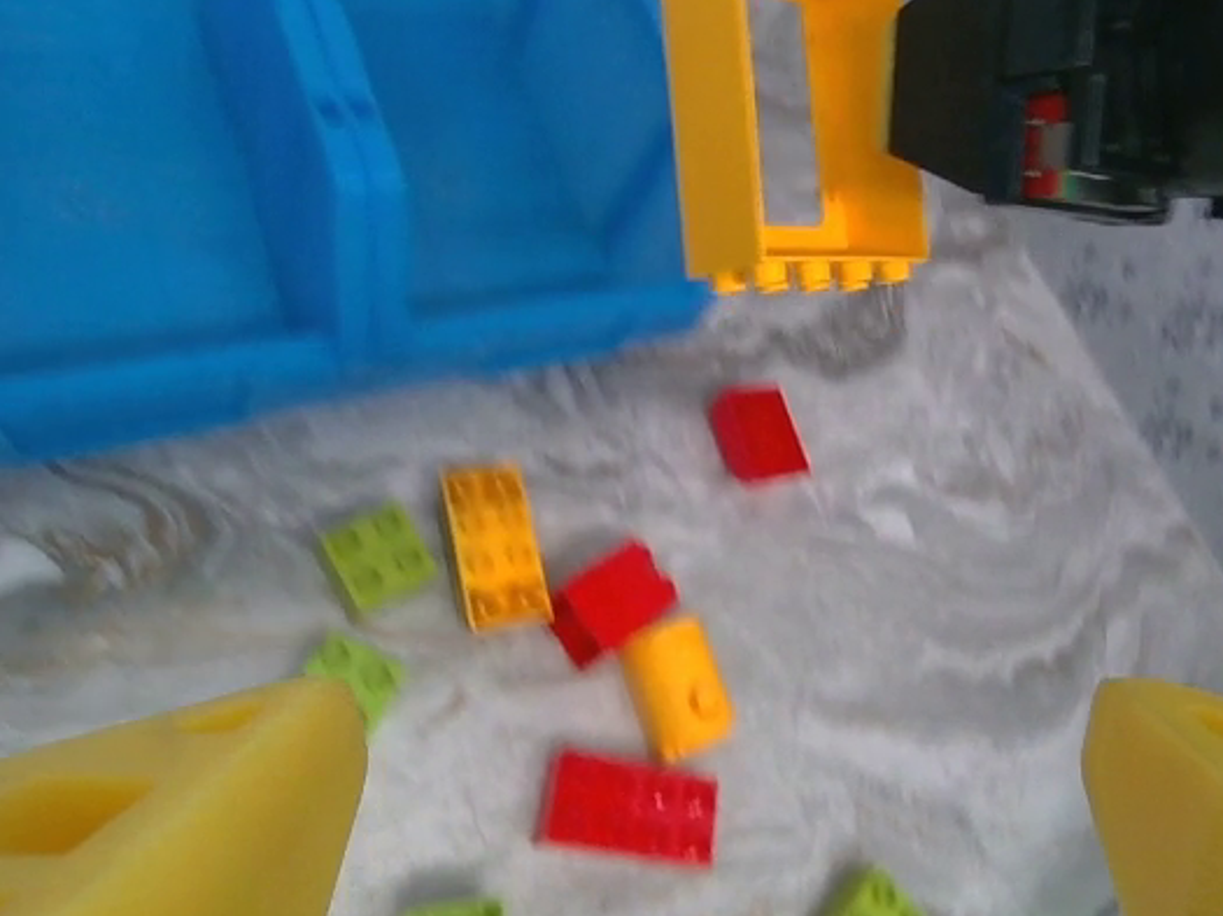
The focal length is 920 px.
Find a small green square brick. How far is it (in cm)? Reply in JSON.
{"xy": [376, 677], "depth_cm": 32.1}
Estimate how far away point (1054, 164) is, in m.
0.182
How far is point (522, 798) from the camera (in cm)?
33.2
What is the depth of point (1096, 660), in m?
0.486
